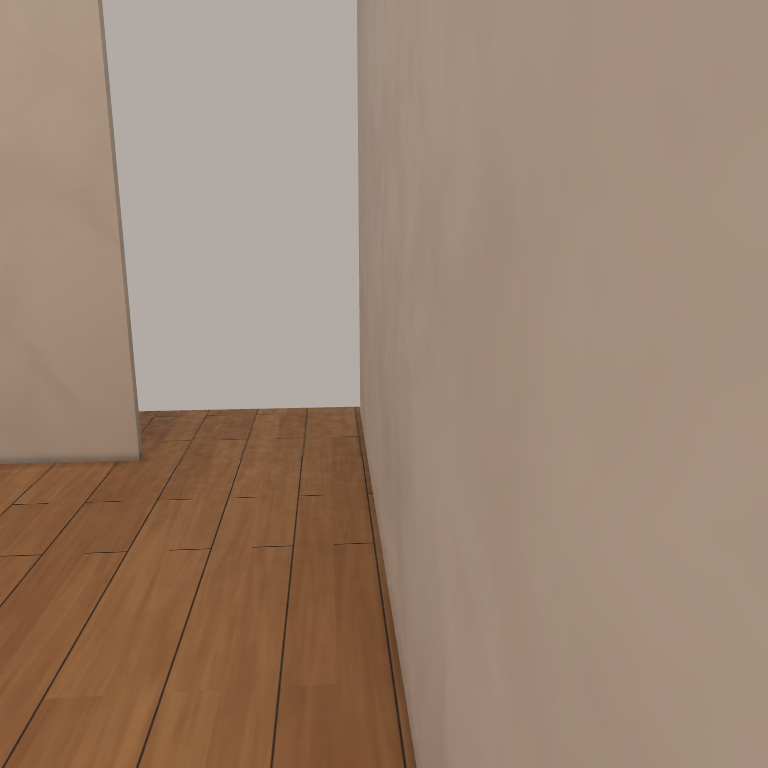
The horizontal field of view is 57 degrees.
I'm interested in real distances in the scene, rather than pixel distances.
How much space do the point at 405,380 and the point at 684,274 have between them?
105.1 cm

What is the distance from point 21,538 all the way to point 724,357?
2287 millimetres

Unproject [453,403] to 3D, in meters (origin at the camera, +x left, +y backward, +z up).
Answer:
(-0.080, -0.811, -0.023)

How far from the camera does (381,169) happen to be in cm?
181.2

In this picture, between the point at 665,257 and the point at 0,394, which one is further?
the point at 0,394

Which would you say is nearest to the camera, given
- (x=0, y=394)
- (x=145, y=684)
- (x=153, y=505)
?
(x=145, y=684)

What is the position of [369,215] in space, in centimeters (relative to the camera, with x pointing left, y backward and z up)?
(4.9, -236.7, 56.8)

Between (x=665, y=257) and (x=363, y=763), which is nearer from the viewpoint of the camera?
(x=665, y=257)

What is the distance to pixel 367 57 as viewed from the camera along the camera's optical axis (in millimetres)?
2315

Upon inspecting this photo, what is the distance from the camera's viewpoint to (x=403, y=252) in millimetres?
1319

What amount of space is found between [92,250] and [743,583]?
105.15 inches

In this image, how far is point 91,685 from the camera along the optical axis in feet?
4.845

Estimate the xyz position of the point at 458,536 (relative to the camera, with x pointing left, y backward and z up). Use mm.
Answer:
(-84, -795, -172)

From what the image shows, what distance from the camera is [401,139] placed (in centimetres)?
131.8

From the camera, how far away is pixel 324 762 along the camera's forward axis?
4.177 ft

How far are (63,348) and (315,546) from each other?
1308mm

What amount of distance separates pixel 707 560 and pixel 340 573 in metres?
1.738

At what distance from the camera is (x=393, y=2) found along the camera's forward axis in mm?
1420

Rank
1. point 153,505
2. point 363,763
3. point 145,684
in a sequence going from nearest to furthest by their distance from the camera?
point 363,763, point 145,684, point 153,505

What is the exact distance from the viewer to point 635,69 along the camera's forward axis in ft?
1.049

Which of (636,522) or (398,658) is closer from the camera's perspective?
(636,522)

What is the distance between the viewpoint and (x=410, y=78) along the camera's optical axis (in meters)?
1.161

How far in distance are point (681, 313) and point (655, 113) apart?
9.0cm
